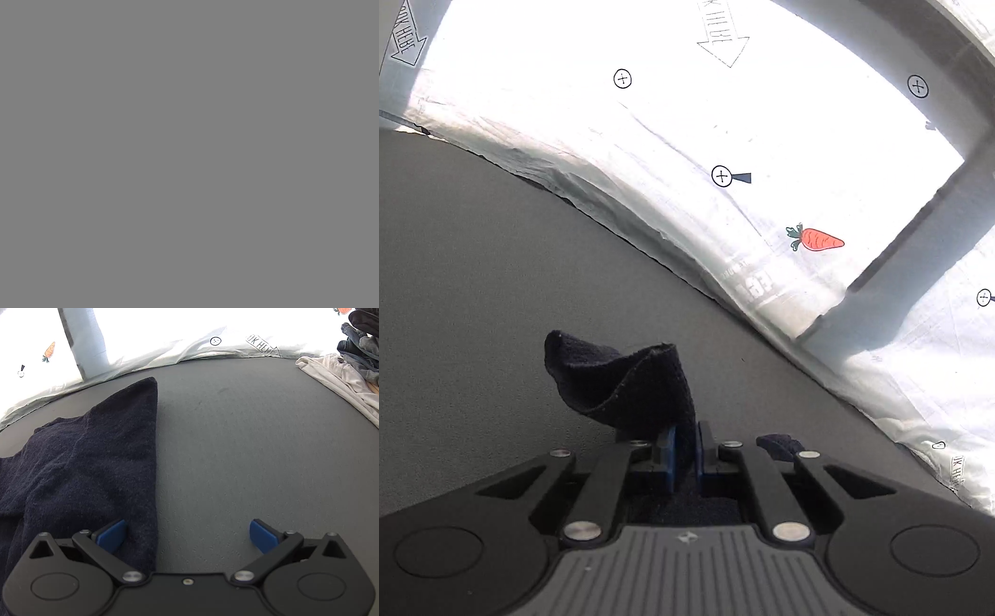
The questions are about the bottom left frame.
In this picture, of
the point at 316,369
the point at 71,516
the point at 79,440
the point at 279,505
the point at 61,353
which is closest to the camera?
the point at 71,516

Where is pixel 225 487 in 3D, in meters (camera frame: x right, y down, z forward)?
(0.034, 0.024, 0.178)

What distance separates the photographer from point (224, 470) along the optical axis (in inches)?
7.56

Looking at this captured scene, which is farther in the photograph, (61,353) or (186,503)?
(61,353)

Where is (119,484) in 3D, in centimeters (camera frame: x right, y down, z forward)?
(-6.6, 2.0, 16.9)

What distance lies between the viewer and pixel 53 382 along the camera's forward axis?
41.6 cm

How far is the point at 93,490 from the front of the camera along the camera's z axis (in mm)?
158

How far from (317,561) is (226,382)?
331 millimetres

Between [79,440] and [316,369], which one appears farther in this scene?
[316,369]

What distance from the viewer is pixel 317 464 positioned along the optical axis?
0.599 ft

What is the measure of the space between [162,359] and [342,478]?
442 millimetres

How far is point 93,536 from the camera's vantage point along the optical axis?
86 mm

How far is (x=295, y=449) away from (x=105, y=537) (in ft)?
0.694

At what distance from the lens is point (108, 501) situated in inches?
6.11

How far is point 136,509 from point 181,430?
12.6cm

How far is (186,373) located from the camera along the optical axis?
374 mm

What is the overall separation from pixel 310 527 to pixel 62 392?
0.603 metres

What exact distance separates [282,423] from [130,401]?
213 millimetres

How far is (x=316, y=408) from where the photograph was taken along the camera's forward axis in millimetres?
254

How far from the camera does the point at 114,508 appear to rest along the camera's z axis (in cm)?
15.2

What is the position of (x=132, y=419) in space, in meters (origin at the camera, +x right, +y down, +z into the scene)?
(-0.073, -0.054, 0.230)

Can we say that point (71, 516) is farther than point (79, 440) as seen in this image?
No

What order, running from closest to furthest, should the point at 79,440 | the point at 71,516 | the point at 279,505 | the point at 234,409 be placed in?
the point at 71,516 → the point at 279,505 → the point at 79,440 → the point at 234,409
